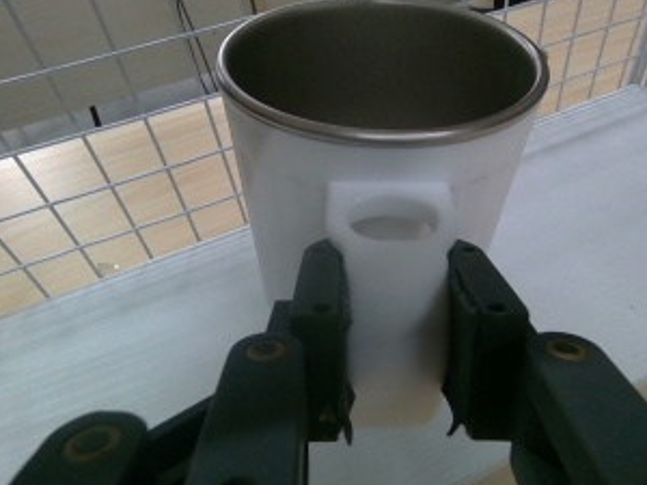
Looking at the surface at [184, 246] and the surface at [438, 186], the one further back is the surface at [184, 246].
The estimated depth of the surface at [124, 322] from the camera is 210 millimetres.
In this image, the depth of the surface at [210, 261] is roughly 229 millimetres.
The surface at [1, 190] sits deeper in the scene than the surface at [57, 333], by 116 millimetres.
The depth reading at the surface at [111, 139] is 356 millimetres.
